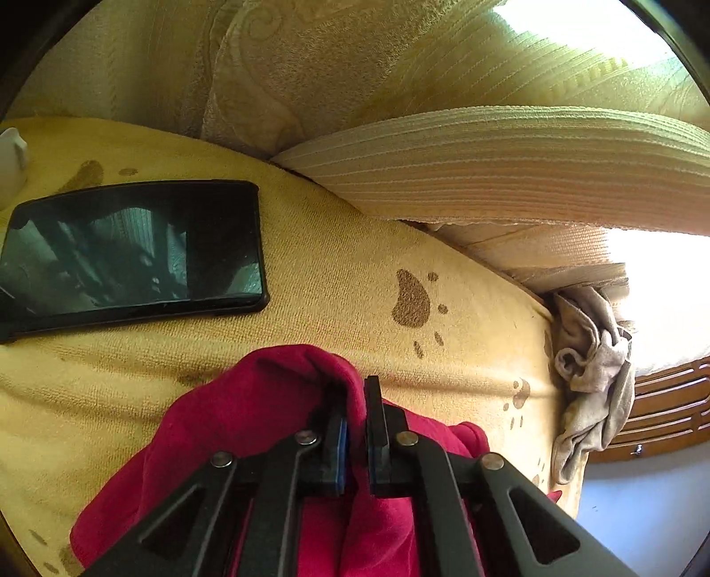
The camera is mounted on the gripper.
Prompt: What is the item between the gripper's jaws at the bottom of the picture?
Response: A crumpled red cloth

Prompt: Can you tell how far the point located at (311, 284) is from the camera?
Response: 0.150 m

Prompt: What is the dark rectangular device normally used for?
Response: It looks like a smartphone, which is normally used for calls, messages and going online.

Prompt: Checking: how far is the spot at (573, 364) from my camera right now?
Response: 0.302 m

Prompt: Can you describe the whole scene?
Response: A black gripper reaches over a yellow surface covered in fabric with brown paw prints, and a red cloth is bunched up at its jaws. A dark phone-like device lies on the left, and a crumpled grayish-brown cloth hangs near the right edge. Patterned beige fabric runs along the top, with bright light coming in at the upper right.

